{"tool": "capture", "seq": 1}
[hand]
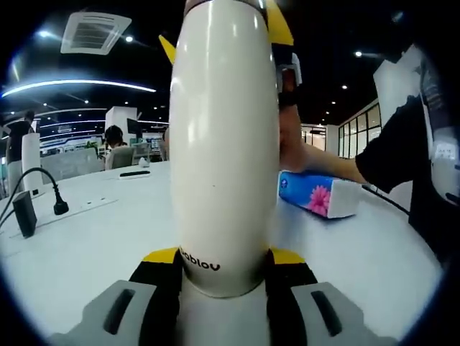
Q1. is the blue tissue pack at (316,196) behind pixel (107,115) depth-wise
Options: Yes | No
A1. No

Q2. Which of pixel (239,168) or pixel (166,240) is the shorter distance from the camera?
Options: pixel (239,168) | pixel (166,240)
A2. pixel (239,168)

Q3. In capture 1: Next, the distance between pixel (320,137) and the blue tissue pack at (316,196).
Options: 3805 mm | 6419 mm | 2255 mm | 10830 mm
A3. 6419 mm

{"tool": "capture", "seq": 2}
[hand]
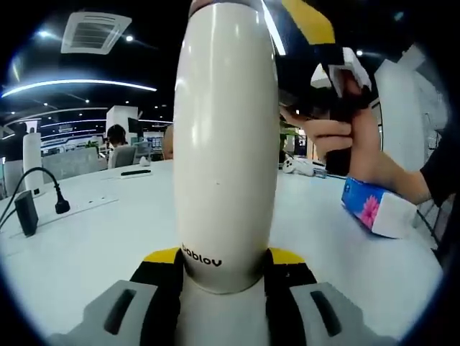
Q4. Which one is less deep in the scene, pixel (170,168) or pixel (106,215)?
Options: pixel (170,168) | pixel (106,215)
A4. pixel (106,215)

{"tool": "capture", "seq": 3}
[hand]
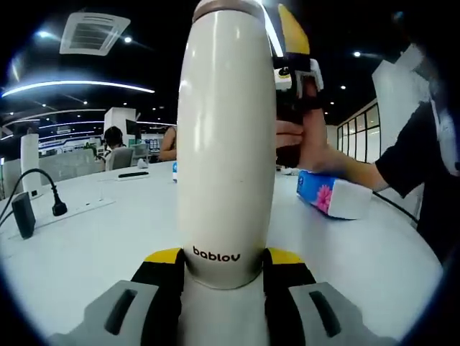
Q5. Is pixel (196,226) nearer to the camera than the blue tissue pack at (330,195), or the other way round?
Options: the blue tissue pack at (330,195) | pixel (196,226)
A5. pixel (196,226)

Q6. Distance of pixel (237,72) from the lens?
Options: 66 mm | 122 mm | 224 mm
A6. 66 mm

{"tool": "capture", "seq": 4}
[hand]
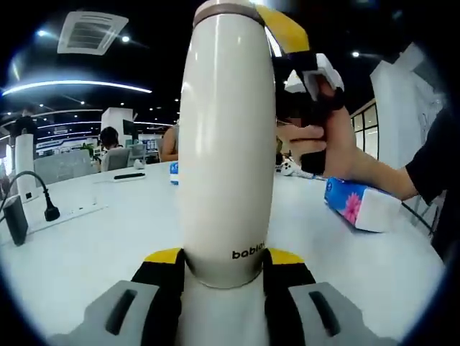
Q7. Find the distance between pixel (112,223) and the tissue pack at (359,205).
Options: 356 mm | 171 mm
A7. 356 mm

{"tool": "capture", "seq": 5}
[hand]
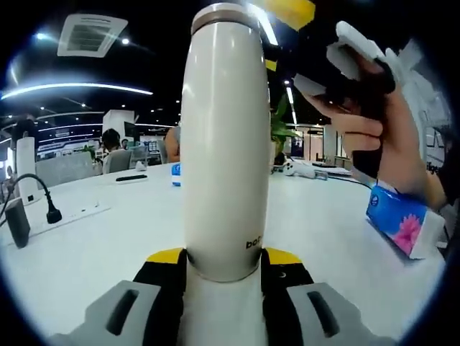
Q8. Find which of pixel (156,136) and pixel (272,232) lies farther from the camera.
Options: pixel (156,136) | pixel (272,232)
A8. pixel (156,136)

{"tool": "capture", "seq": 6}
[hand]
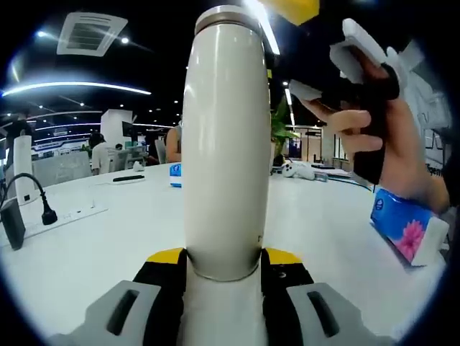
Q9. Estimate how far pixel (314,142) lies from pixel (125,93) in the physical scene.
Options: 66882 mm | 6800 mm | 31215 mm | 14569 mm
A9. 6800 mm

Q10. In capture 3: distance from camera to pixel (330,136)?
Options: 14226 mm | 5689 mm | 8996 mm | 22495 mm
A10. 5689 mm

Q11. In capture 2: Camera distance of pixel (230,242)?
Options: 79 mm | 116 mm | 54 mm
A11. 79 mm

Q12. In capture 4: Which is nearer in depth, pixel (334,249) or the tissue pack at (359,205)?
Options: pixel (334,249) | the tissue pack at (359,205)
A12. pixel (334,249)

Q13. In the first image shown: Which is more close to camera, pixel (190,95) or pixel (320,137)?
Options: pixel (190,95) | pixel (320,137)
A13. pixel (190,95)

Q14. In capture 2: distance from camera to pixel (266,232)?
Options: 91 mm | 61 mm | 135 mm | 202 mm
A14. 91 mm

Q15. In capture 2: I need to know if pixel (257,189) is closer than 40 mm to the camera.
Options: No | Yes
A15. No

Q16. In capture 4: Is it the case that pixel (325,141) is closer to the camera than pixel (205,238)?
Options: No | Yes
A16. No

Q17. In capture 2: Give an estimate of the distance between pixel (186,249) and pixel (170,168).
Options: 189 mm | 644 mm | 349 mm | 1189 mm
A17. 644 mm

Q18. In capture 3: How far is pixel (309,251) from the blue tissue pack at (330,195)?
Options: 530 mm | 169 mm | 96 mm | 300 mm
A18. 96 mm

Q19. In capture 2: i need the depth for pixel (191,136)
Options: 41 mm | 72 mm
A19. 72 mm

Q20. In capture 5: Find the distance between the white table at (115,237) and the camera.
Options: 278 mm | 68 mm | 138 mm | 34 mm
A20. 138 mm

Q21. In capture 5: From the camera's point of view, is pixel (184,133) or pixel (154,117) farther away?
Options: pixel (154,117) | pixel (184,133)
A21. pixel (154,117)

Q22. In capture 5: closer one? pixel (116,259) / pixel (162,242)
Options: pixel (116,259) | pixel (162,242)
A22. pixel (116,259)

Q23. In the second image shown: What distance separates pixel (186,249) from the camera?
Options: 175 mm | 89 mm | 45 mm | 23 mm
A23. 89 mm

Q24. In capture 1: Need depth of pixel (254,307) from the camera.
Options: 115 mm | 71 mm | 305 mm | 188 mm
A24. 71 mm

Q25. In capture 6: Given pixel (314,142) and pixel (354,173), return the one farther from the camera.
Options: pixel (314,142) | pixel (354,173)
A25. pixel (314,142)

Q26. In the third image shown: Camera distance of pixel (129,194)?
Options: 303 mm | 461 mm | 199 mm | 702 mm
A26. 303 mm

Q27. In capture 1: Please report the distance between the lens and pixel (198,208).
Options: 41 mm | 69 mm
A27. 69 mm

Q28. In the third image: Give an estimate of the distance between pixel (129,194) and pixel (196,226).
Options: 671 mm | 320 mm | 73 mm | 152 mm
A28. 320 mm

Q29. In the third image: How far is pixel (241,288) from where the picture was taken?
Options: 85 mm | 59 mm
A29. 85 mm

